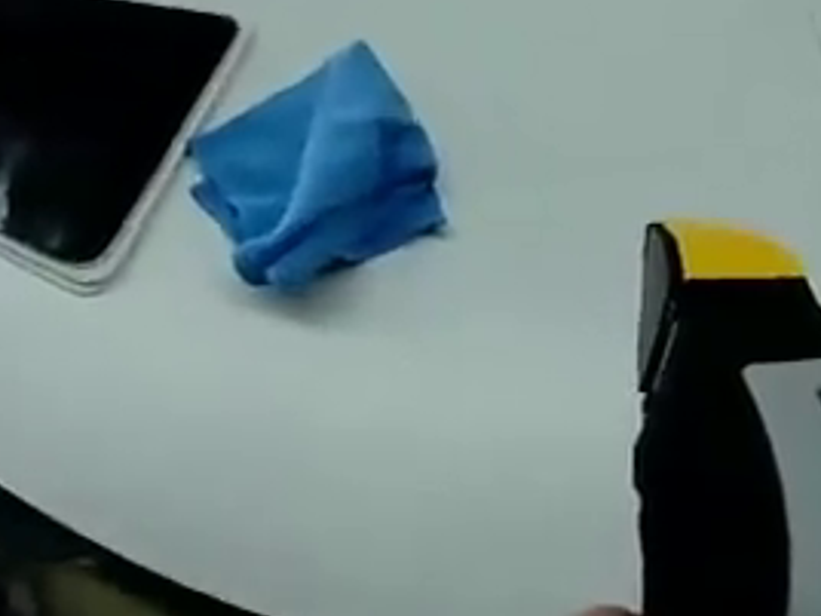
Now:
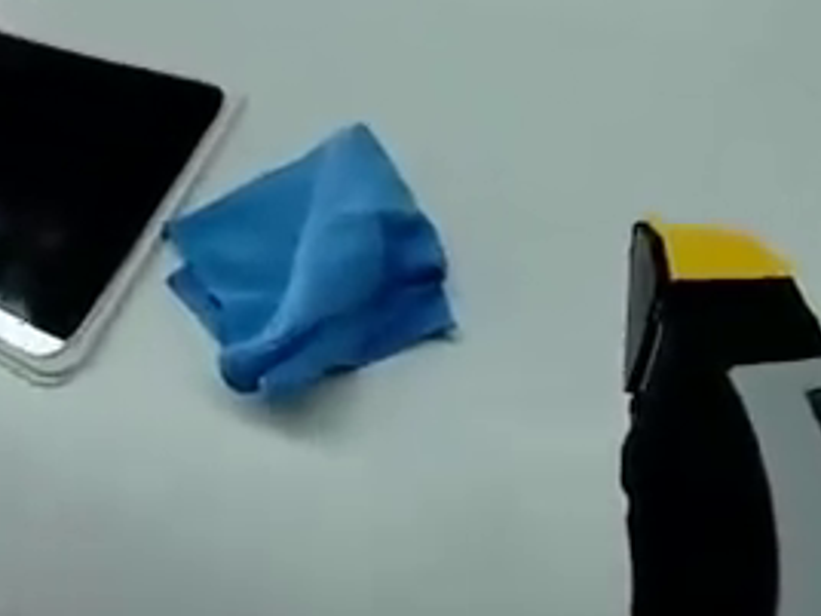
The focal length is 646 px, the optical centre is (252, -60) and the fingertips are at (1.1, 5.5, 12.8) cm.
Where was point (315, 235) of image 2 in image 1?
[319, 140]
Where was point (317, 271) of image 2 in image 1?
[319, 172]
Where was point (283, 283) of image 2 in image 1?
[291, 185]
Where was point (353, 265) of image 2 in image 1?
[353, 166]
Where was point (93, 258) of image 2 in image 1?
[123, 181]
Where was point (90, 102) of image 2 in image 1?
[119, 43]
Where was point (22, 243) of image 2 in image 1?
[59, 174]
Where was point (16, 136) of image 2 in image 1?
[52, 78]
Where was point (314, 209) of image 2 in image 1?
[317, 118]
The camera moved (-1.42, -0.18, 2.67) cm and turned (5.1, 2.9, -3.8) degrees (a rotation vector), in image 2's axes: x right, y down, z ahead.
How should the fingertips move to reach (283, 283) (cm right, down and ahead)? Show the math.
Same point in image 1: (291, 185)
Lens distortion: significant, but it mostly cancels in the depth
Without the rotation = (291, 185) rotated by (-5.1, -2.9, 3.8) degrees = (240, 254)
Shift in x = 240 - 283 = -43 px
Pixels from centre = 240 - 252 = -12 px
Depth = (focal length * move right - pixels from centre * move ahead) / shift = (646 * (-1.42) - (-12) * 2.67) / (-43) = (-917.32 - (-32.04)) / (-43) = -885.28 / (-43) = 20.6 cm
Right of the camera ≈ 1.1 cm
Down from the camera ≈ 12.2 cm
Offset = (right, down, depth) - fingertips = (1.1, 12.2, 20.6) - (1.1, 5.5, 12.8) = (0.0, 6.7, 7.8) cm
Would closing now pinch that exact spot? no
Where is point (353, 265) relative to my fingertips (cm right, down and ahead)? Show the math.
Same point in image 1: (353, 166)
Lens distortion: too large to triangulate
Depth ≈ 18.4 cm
Right of the camera ≈ 3.2 cm
Down from the camera ≈ 10.2 cm
Offset = (right, down, depth) - fingertips = (3.2, 10.2, 18.4) - (1.1, 5.5, 12.8) = (2.1, 4.7, 5.6) cm
Would closing now pinch that exact spot? no
